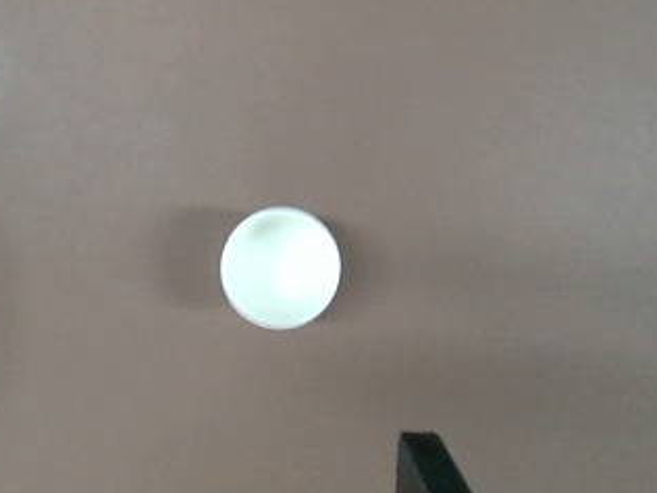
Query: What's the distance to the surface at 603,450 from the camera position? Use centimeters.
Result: 64.8
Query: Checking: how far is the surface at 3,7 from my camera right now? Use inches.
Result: 22.5
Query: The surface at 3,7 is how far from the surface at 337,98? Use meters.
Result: 0.264
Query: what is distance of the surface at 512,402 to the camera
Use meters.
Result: 0.638
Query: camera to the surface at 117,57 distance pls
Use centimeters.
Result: 58.5
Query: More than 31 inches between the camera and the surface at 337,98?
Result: No.
